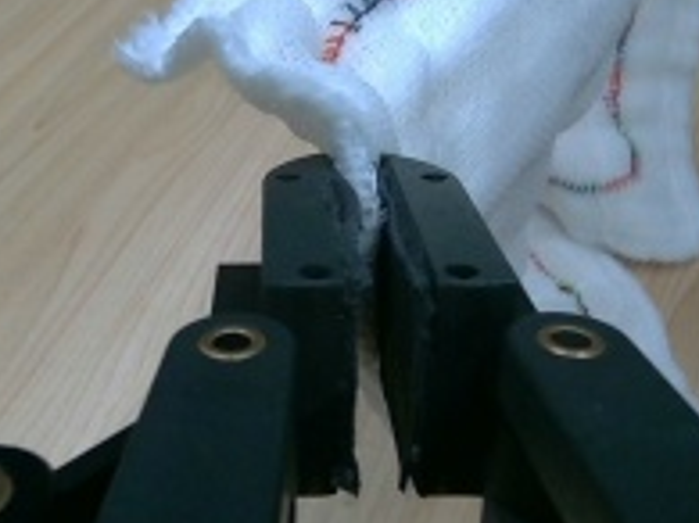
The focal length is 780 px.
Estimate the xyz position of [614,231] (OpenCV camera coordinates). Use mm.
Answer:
(93, -11, 280)

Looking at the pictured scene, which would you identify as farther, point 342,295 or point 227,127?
point 227,127

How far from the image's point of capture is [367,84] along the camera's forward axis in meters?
0.10

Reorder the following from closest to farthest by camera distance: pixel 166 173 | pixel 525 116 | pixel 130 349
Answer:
pixel 525 116, pixel 130 349, pixel 166 173

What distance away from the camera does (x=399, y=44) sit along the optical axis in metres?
0.11

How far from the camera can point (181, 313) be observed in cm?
29.3

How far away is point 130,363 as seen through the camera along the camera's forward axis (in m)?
0.28

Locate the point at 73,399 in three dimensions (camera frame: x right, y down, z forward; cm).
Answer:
(-9.9, 4.9, 27.3)

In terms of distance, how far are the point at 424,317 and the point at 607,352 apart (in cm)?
1.8

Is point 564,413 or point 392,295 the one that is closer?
point 564,413

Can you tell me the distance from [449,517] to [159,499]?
0.657 ft

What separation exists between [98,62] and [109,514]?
0.38m

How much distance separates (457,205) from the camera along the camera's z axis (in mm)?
96

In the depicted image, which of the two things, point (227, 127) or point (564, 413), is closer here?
point (564, 413)

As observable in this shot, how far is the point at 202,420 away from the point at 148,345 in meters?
0.23

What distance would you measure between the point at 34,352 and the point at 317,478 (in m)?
0.23

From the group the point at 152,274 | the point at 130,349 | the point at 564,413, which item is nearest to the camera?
the point at 564,413

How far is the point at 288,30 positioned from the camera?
10.1cm

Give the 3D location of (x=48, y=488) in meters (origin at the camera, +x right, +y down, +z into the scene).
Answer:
(-0.024, 0.018, 0.060)

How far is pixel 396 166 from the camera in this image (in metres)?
0.10

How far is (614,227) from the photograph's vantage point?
0.917 feet

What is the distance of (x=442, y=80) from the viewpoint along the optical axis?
11.5 cm
